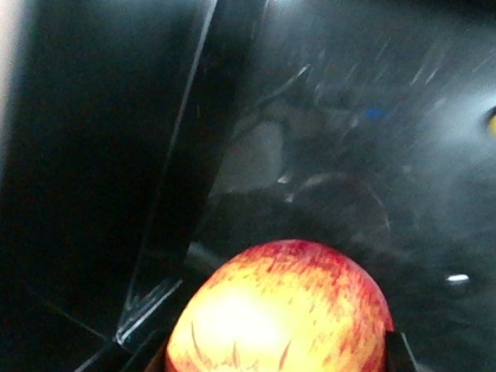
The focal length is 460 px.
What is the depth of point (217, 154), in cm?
22.5
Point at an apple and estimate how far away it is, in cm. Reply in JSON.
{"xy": [276, 353], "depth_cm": 11.6}
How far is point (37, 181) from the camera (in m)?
0.15
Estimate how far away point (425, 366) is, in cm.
22.8
